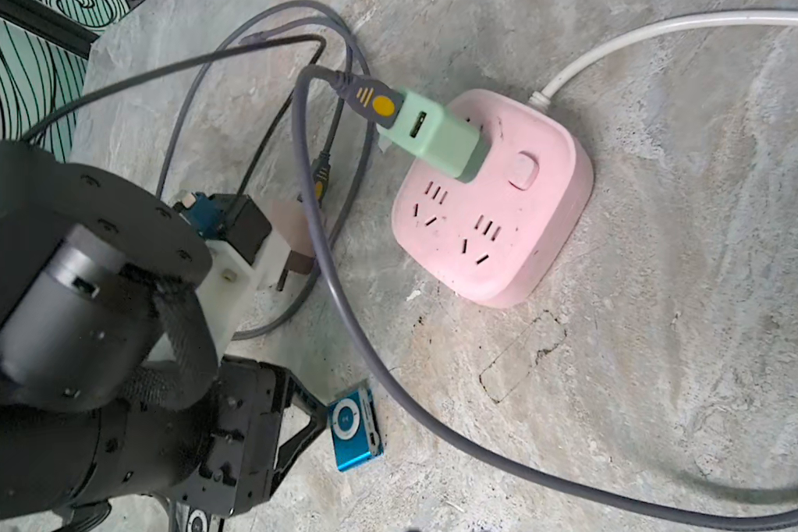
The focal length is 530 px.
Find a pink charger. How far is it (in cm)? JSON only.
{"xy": [483, 232], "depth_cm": 27.7}
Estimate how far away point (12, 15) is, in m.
0.691
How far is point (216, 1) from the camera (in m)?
0.569
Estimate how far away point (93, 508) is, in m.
0.228
